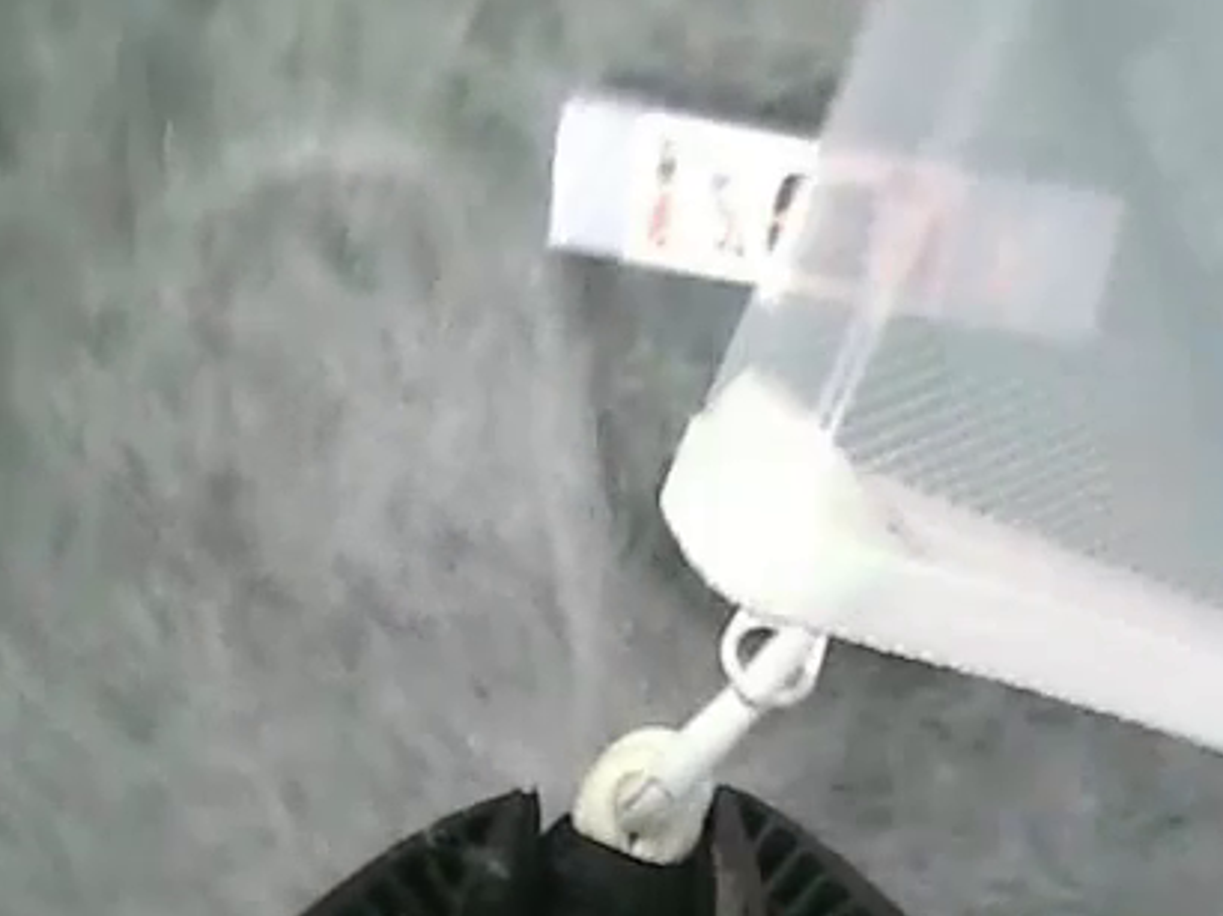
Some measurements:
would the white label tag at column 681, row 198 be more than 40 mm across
no
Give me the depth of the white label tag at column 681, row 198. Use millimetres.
155 mm
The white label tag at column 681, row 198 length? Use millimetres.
66 mm
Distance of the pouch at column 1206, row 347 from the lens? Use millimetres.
161 mm
